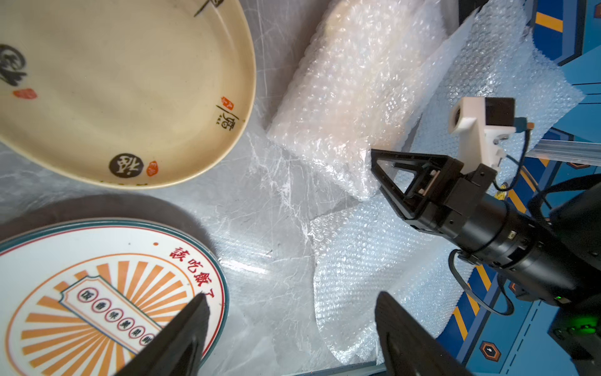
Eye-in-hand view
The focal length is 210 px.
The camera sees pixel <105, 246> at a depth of 14.6 centimeters.
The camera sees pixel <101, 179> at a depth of 12.9 centimeters.
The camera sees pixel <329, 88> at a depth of 18.8 centimeters.
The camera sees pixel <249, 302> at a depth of 23.6 centimeters.
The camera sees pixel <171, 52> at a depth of 14.3 centimeters.
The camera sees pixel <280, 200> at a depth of 22.3 centimeters.
